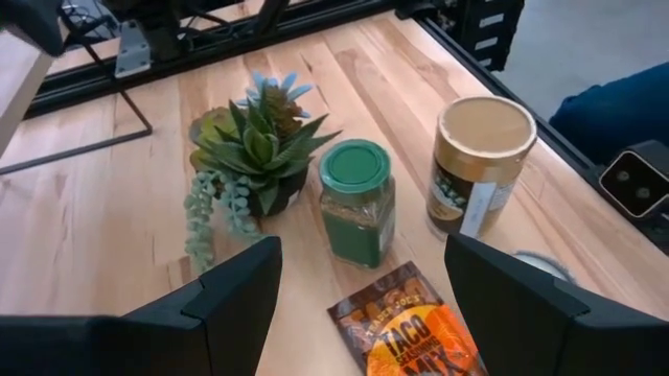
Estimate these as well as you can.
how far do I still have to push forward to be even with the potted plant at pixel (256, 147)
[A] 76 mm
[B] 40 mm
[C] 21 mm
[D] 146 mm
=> D
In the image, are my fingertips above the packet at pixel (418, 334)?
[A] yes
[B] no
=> A
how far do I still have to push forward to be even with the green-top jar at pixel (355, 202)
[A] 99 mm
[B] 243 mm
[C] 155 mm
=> A
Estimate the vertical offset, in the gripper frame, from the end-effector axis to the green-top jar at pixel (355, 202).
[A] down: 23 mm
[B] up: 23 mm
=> A
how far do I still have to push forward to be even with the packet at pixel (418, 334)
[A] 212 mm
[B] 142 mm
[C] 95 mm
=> C
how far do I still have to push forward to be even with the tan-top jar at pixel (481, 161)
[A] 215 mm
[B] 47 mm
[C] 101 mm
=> C
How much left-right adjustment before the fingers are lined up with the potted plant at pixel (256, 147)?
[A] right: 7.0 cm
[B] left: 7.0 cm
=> B
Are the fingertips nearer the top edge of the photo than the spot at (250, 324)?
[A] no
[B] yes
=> B
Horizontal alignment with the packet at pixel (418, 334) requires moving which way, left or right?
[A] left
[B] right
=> B
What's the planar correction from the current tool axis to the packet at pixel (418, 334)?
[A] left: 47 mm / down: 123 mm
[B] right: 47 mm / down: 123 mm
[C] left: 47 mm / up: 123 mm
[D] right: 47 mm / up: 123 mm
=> B
